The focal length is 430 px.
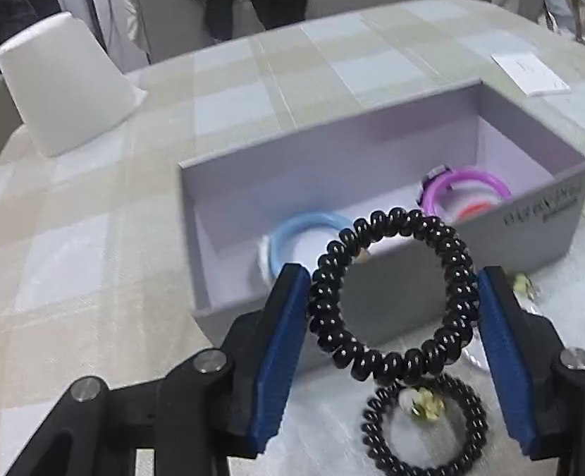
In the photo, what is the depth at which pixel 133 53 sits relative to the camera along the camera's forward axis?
120.7 centimetres

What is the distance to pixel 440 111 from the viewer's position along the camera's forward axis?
23.2 cm

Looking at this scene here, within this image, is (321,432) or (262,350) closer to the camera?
(262,350)

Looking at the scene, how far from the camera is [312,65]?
0.421m

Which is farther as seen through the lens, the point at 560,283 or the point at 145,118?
the point at 145,118

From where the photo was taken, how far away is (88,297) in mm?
250

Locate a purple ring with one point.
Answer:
(463,185)

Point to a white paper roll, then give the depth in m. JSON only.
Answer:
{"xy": [60, 86], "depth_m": 0.355}

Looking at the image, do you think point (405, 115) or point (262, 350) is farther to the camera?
point (405, 115)

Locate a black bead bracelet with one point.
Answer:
(392,294)

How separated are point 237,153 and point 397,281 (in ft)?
0.346

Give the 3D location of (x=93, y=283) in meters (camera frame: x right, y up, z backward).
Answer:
(-0.129, -0.032, -0.259)

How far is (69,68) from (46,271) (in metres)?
0.201

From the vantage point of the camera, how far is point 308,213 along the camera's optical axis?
9.85 inches

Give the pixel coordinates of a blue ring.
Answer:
(301,238)

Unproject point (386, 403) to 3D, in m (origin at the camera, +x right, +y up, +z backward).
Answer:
(0.036, -0.071, -0.172)

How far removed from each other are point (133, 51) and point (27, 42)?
99.8 cm

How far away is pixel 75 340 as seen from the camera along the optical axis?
0.751 ft

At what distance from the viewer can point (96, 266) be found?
0.884 feet

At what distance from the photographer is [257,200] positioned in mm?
240

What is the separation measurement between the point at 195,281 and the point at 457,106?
0.176 meters
